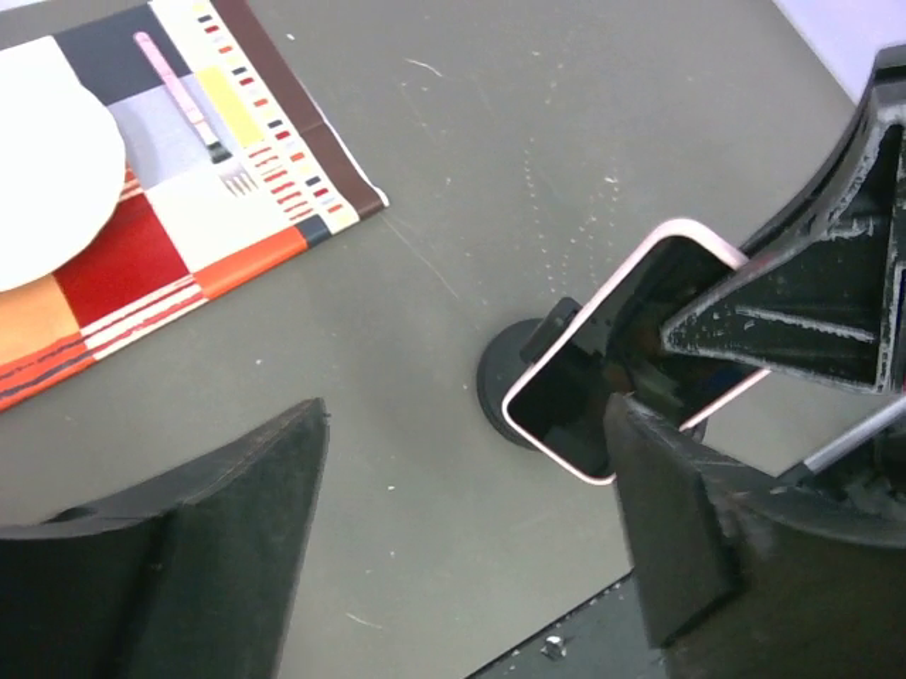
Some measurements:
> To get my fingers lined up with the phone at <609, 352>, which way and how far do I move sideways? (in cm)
right by 7.0
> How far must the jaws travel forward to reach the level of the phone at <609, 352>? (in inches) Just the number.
3.4
